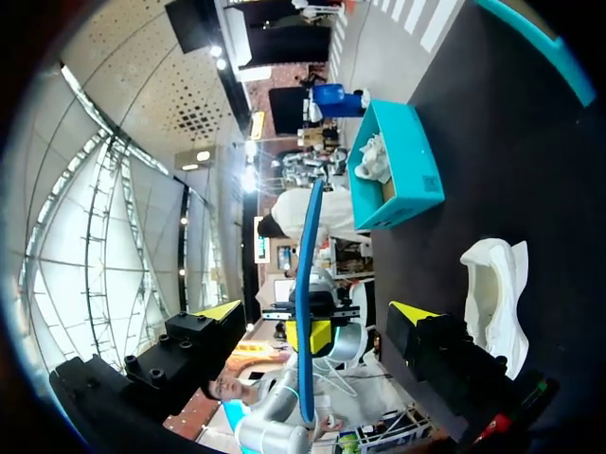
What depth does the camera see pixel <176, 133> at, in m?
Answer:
5.04 m
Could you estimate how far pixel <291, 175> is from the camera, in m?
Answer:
4.88 m
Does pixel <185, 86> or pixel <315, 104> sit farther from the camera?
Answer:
pixel <185, 86>
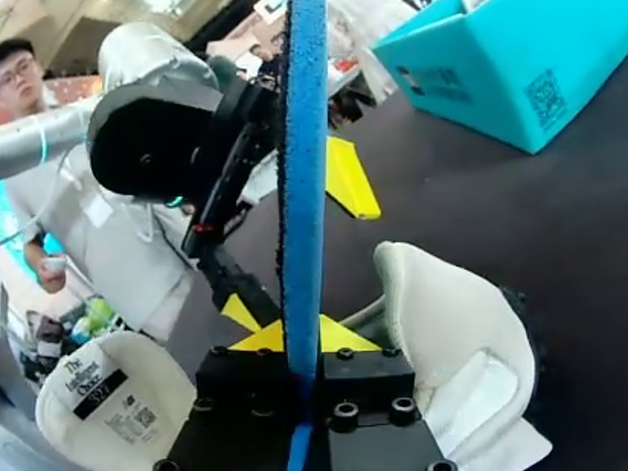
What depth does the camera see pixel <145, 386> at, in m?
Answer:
0.13 m
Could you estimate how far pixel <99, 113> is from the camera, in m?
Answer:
0.14 m
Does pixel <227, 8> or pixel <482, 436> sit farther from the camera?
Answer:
pixel <227, 8>
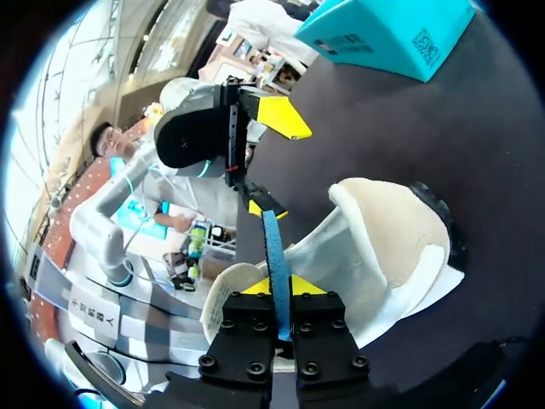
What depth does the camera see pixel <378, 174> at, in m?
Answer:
0.19 m
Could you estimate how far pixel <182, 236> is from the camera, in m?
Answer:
2.02 m
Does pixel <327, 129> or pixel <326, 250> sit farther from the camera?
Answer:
pixel <327, 129>
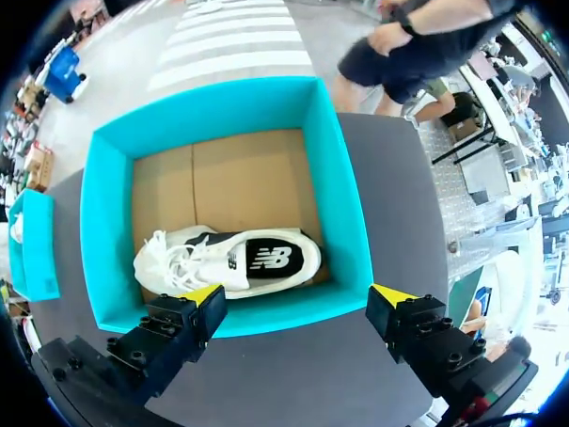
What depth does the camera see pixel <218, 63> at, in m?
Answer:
1.29 m
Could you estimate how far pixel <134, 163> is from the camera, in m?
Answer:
0.32 m
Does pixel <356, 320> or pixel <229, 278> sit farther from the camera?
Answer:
pixel <356, 320>
